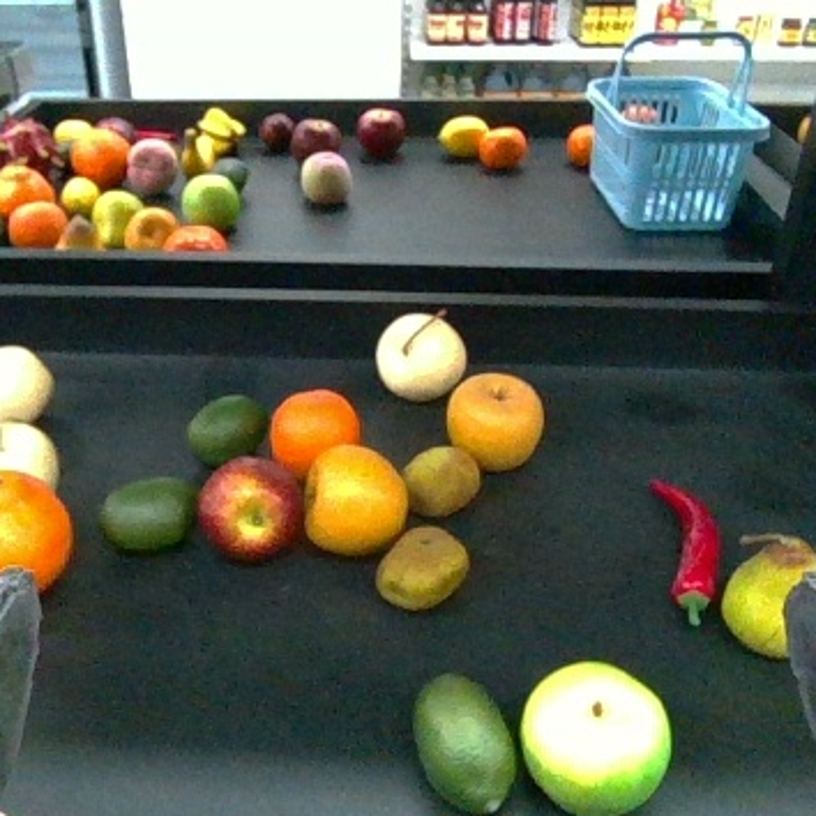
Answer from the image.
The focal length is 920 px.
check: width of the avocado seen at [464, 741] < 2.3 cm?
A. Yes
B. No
B
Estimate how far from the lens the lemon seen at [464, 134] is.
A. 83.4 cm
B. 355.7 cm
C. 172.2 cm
C
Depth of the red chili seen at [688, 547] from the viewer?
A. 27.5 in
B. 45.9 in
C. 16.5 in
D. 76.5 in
A
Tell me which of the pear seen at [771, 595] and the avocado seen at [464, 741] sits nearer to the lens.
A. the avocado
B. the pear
A
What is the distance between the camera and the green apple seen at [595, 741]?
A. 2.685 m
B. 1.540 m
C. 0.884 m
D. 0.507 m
D
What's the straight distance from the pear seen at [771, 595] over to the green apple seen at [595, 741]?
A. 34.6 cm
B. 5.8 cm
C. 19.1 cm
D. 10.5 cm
C
